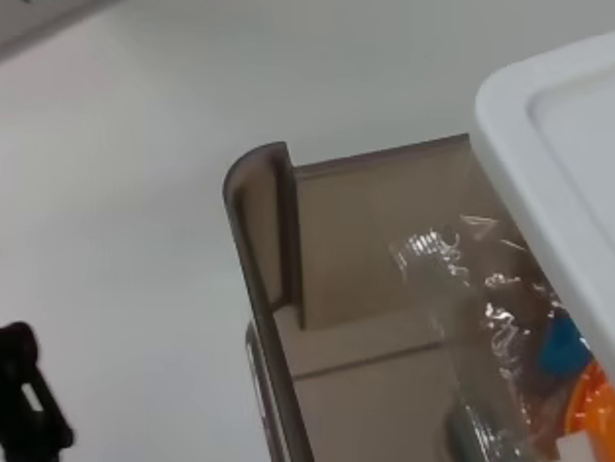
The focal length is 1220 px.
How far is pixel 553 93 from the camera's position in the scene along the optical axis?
1.137 feet

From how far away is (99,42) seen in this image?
766 mm

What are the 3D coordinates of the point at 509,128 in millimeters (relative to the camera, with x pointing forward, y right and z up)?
(335, 55, 28)

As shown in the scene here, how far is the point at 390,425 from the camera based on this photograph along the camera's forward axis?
396 mm

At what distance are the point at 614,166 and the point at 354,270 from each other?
9.4cm

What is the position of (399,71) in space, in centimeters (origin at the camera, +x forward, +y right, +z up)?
(73.9, 5.5, 9.6)

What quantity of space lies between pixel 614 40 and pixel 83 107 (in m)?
0.433

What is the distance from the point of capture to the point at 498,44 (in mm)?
748

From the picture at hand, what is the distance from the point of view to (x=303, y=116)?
72.0 centimetres

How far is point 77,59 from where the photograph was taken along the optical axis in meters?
0.758

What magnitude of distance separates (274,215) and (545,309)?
84mm

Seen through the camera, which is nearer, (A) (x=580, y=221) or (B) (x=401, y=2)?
(A) (x=580, y=221)

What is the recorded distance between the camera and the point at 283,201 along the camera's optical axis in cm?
36.5

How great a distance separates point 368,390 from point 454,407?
0.029 m

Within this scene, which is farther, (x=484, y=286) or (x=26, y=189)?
(x=26, y=189)

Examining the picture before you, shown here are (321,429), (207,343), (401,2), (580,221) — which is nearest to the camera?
(580,221)

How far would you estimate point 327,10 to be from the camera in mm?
773

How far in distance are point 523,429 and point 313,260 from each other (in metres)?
0.082

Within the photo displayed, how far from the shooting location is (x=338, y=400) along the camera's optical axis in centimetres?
40.0

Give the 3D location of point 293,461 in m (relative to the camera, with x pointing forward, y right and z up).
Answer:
(0.307, -0.003, -0.058)

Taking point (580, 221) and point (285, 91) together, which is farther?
point (285, 91)

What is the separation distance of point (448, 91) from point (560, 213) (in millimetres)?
420

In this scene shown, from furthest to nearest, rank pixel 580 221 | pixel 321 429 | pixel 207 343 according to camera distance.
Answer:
1. pixel 207 343
2. pixel 321 429
3. pixel 580 221
